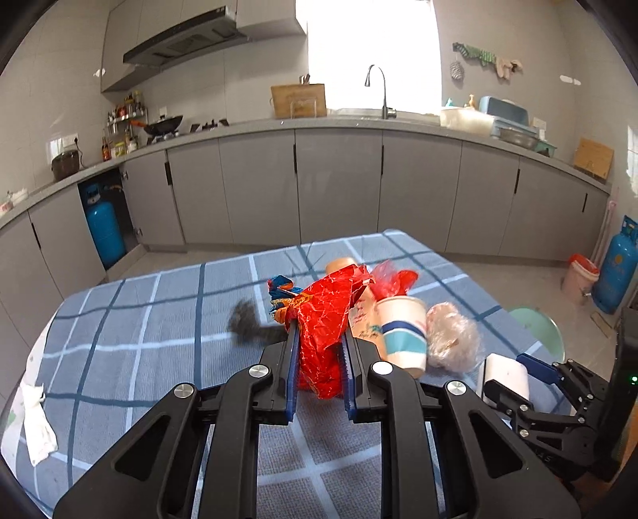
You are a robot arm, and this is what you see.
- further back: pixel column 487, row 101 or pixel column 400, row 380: pixel column 487, row 101
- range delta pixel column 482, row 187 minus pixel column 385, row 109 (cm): -23
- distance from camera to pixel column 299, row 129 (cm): 107
